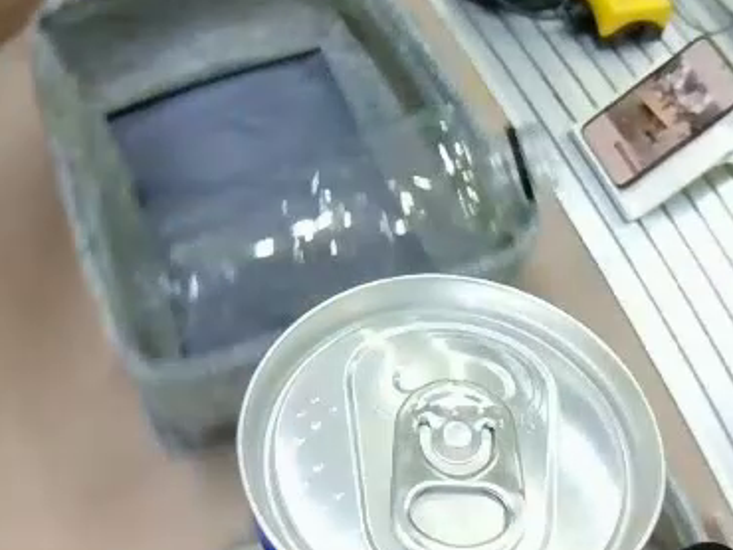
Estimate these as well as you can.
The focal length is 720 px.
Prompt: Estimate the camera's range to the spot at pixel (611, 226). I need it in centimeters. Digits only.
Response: 60.5

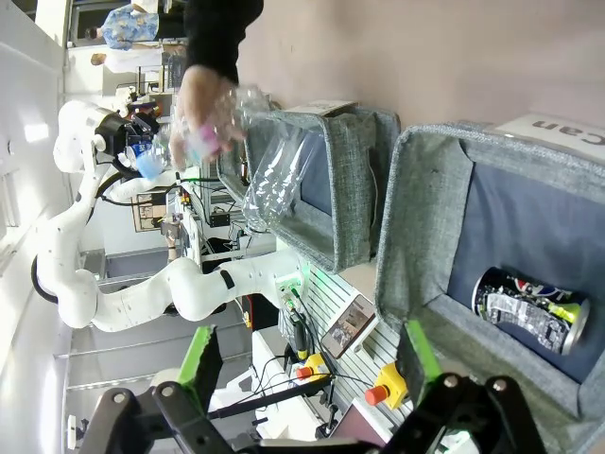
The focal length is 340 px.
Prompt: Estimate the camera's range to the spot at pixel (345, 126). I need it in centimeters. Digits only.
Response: 38.9

